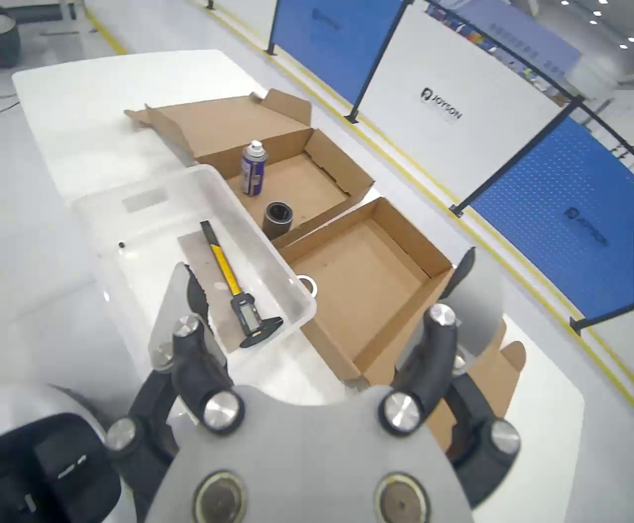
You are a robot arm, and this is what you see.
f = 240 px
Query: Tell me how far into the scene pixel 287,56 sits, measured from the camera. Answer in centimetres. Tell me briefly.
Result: 279 centimetres or so.
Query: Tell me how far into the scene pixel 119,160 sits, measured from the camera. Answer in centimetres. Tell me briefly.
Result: 44 centimetres or so.
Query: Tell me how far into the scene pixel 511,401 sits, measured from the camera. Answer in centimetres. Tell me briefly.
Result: 43 centimetres or so.
